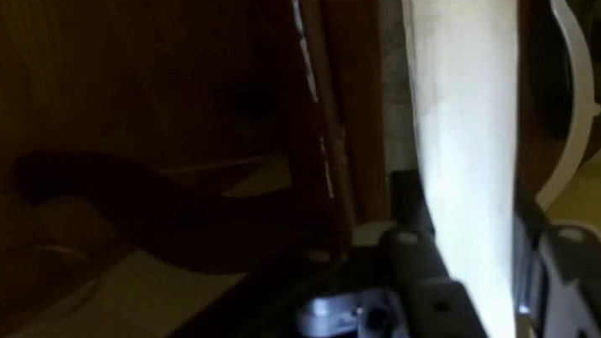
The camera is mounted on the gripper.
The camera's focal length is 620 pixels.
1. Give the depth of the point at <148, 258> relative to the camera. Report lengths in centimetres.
approximately 75.9 centimetres
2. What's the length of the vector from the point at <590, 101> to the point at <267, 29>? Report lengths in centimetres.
approximately 22.8 centimetres
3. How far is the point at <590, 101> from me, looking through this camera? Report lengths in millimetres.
approximately 392 millimetres
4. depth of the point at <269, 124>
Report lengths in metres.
approximately 0.932 metres
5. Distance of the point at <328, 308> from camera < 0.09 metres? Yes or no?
no
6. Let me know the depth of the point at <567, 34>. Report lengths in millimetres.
approximately 373 millimetres
